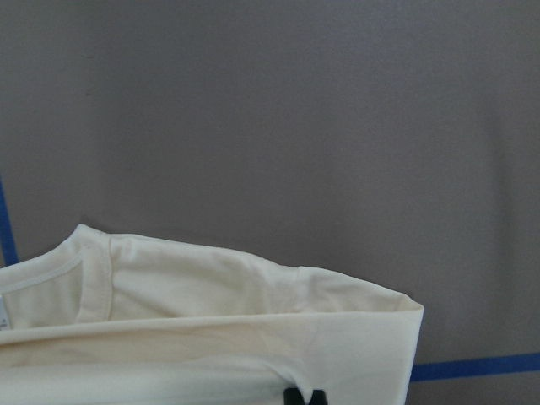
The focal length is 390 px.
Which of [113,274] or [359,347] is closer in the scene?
[359,347]

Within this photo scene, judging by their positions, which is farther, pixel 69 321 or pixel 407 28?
pixel 69 321

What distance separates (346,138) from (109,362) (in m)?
0.19

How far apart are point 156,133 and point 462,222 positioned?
0.584ft

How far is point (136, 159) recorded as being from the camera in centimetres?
23.2

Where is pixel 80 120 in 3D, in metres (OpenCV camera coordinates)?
(-0.115, -0.049, 0.236)

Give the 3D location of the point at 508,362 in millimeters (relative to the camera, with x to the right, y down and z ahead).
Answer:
(128, 87, 209)

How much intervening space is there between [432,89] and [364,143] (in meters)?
0.04

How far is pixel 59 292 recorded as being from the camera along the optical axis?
0.24 m

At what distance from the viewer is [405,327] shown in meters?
0.20

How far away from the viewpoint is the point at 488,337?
0.21 metres

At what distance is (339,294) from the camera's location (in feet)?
0.70

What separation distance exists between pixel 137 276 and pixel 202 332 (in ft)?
0.17

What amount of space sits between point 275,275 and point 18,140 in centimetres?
18.0

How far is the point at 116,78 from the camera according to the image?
0.23 metres

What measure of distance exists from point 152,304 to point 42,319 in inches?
2.94

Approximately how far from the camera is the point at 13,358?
0.25m

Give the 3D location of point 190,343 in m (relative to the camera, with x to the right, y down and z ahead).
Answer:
(-0.048, 0.084, 0.231)

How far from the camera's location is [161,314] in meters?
0.23

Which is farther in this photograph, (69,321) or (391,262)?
(69,321)

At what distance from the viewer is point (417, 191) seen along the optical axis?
0.21 meters
